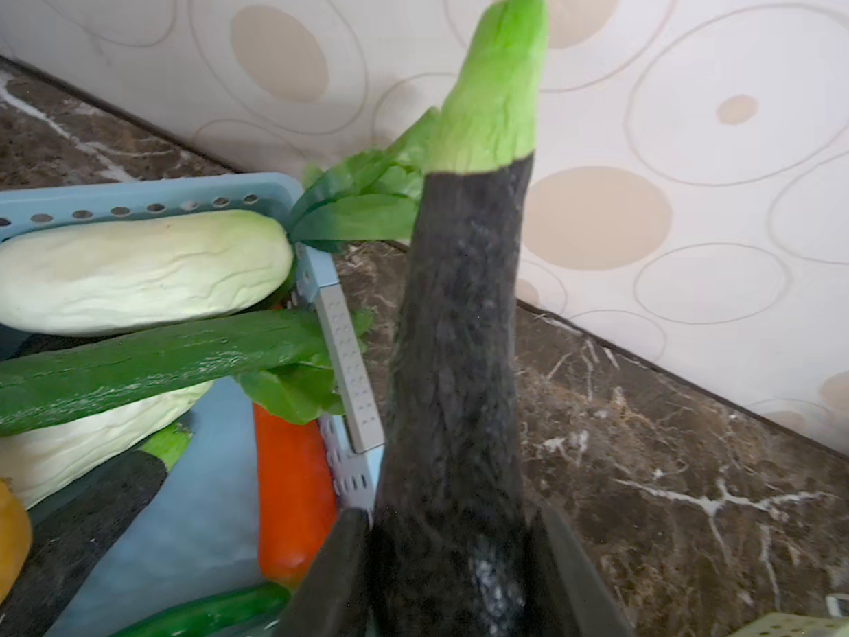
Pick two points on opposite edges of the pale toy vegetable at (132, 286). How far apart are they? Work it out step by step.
True size ≈ 4.5 cm
Endpoints: (125, 221), (137, 327)
Size in pixels = √((137 - 125)² + (327 - 221)²) = 107 px
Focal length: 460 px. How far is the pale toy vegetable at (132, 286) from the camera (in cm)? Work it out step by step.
Distance = focal length × true size / size in pixels = 460 × 4.5 / 107 = 19.3 cm
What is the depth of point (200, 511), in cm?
24.4
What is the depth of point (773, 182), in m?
0.265
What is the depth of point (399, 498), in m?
0.081
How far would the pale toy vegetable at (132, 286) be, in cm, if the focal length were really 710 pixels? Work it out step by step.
Distance = focal length × true size / size in pixels = 710 × 4.5 / 107 = 29.9 cm
